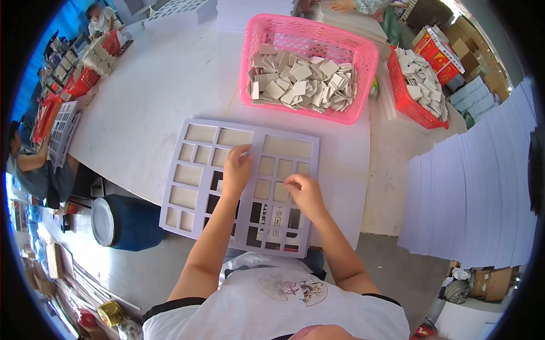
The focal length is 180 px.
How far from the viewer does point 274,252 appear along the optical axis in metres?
0.432

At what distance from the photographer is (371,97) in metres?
0.608

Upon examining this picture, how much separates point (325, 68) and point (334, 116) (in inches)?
6.44

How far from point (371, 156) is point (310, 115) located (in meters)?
0.286

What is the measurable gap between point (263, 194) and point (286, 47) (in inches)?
18.66

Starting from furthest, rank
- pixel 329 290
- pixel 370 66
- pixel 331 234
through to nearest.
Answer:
pixel 370 66, pixel 331 234, pixel 329 290

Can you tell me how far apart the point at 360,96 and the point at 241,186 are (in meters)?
0.456

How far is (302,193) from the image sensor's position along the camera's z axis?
0.397 m

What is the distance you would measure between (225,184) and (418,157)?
668mm

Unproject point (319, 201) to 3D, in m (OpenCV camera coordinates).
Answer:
(0.101, 0.070, 0.389)

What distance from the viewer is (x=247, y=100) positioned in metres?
0.498

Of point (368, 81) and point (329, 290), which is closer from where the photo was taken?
point (329, 290)

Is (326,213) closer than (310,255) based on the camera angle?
Yes

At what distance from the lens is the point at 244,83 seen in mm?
472

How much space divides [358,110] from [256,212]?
0.446 m

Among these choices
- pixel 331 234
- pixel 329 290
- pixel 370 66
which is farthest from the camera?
pixel 370 66

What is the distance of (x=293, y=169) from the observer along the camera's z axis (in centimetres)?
48.2

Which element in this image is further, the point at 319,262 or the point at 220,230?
the point at 319,262

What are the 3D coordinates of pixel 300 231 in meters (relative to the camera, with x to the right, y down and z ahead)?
(0.067, 0.163, 0.449)

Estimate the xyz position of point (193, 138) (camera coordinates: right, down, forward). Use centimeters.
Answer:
(-24.9, -10.1, 48.5)

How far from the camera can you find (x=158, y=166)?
488 mm

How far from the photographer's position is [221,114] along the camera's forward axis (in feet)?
1.782

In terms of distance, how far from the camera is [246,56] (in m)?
0.412
